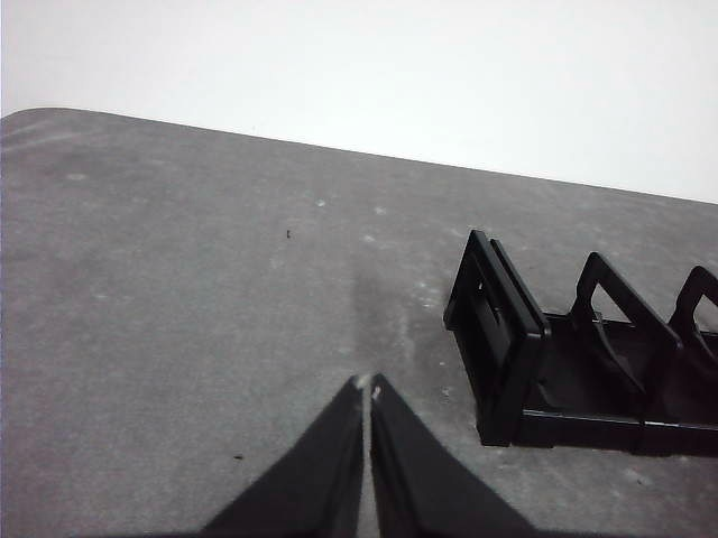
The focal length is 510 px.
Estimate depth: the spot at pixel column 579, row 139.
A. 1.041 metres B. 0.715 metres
B. 0.715 metres
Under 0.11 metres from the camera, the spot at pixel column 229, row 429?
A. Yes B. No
B. No
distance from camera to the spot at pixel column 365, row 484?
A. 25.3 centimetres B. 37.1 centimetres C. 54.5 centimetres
A. 25.3 centimetres
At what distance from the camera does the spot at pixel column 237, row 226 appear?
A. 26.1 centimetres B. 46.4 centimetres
B. 46.4 centimetres
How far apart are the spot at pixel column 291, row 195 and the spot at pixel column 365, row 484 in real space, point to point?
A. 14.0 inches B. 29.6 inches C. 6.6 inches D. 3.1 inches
A. 14.0 inches
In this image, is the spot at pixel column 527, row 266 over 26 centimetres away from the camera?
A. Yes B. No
A. Yes
